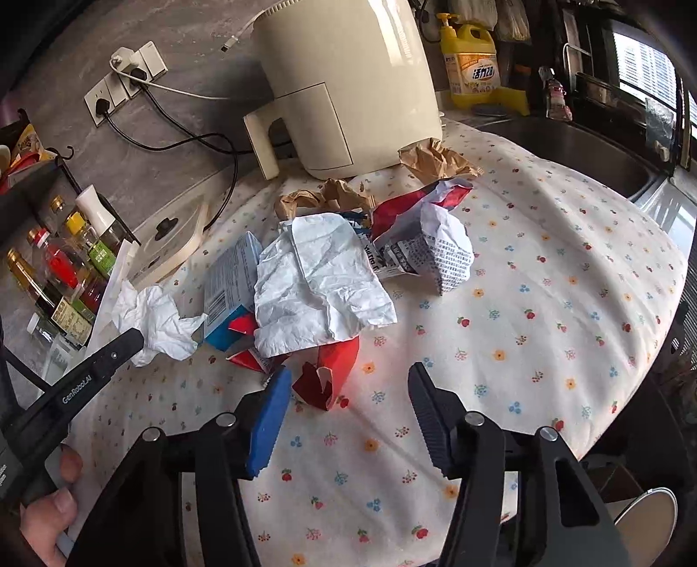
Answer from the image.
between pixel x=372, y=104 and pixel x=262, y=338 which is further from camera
pixel x=372, y=104
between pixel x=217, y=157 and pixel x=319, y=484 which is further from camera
pixel x=217, y=157
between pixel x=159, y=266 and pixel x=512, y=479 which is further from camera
pixel x=159, y=266
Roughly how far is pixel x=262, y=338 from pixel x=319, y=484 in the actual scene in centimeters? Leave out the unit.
8.7
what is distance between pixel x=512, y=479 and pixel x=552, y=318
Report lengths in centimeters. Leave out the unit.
10.0
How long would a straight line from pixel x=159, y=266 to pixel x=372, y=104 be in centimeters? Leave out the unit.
33.3
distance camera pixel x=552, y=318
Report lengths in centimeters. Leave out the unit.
13.4
